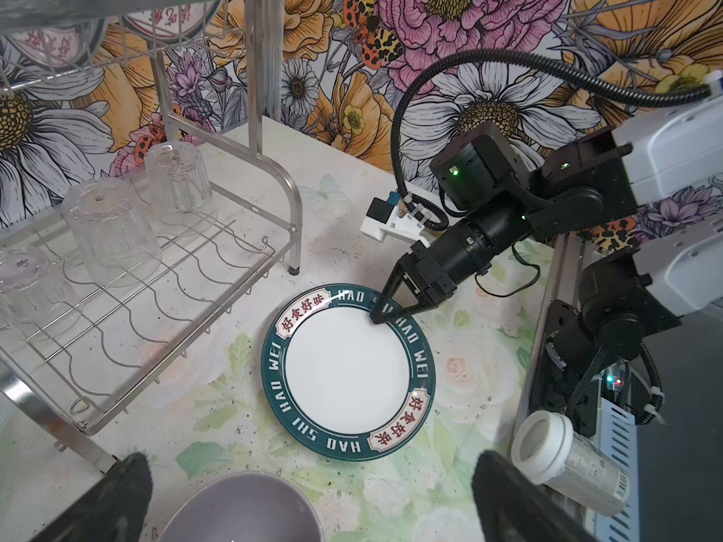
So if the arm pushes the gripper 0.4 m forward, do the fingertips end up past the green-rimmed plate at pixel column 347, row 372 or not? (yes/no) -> Yes.
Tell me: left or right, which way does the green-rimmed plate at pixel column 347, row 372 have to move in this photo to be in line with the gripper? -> Left.
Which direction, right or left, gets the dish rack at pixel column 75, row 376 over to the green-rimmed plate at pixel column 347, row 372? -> Right.
